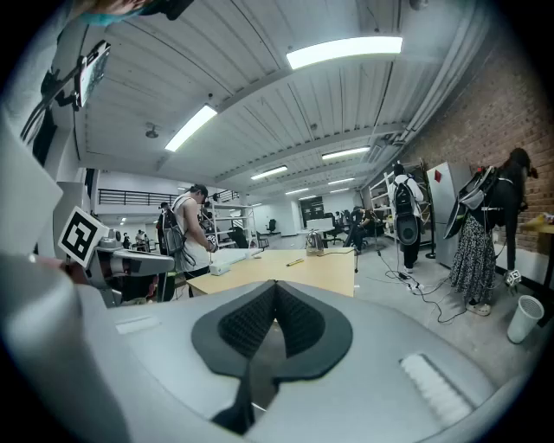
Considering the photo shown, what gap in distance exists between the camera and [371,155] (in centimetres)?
318.5

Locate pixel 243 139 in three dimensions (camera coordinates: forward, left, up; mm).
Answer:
(2482, 728, 1637)

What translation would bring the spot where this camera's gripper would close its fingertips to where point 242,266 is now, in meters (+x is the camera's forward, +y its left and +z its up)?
(0.917, 0.286, -0.358)

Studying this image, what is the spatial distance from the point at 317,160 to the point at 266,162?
68.69 inches

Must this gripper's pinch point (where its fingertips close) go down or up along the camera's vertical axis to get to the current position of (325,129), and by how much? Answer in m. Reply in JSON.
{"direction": "up", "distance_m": 1.937}

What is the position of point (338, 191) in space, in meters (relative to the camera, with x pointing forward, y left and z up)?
(5.280, -2.605, 1.100)

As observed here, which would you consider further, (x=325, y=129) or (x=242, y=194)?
(x=242, y=194)

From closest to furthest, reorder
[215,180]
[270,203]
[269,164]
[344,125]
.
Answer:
[344,125]
[269,164]
[215,180]
[270,203]

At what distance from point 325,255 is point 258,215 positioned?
4961 millimetres

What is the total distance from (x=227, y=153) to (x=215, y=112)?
1.697 meters

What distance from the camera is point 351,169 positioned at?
4632mm

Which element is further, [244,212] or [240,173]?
[244,212]

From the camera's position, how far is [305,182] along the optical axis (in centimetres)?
513.4

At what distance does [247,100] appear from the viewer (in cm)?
132.8

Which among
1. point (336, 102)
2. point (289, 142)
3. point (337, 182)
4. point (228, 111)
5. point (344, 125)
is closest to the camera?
point (228, 111)

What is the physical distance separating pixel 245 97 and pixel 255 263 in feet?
6.268

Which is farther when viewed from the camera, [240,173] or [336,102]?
[240,173]

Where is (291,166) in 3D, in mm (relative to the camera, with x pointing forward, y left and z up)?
(4257, -442, 1719)

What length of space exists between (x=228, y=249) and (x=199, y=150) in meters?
2.311

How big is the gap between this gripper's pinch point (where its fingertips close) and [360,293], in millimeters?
1975

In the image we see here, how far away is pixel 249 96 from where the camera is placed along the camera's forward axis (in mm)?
1265

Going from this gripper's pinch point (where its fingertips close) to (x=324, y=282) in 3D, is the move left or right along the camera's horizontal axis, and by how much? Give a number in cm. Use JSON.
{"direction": "right", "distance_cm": 23.4}

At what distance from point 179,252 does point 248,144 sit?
8.521 ft

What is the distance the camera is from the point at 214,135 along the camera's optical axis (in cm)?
213.9

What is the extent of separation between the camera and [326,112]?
1.914 meters

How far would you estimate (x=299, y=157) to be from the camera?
3622mm

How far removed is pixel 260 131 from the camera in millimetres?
2316
